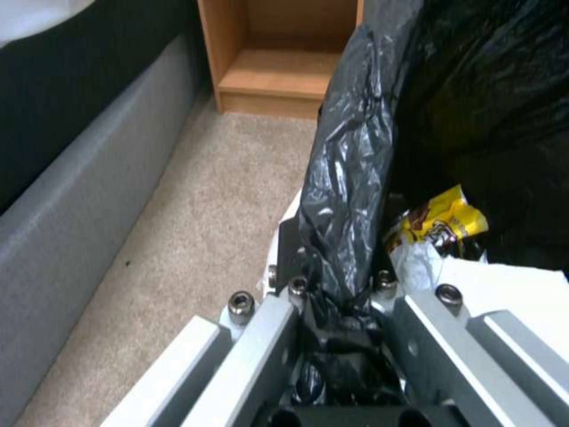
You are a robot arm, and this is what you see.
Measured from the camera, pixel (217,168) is 71cm away.
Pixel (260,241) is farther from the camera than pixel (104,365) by 12cm.
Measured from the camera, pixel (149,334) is 49cm away.
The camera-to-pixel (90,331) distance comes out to 50cm.
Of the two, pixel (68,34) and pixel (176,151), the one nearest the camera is pixel (68,34).
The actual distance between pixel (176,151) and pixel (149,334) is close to 39cm.
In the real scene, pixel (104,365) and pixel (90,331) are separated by 6cm, point to point.
